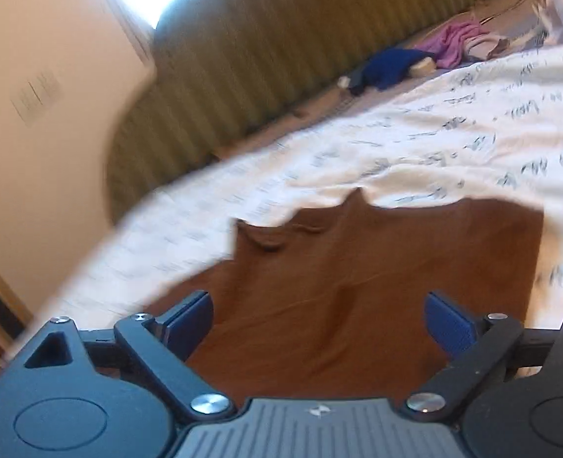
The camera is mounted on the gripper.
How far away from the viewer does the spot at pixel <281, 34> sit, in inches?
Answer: 44.5 inches
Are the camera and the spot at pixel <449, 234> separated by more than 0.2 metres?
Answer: Yes
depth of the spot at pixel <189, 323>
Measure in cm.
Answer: 11.7 centimetres
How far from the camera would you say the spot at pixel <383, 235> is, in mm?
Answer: 296 millimetres
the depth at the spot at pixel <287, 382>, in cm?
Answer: 22.9 centimetres
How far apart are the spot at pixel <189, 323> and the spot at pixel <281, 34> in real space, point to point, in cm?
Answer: 122.8 centimetres
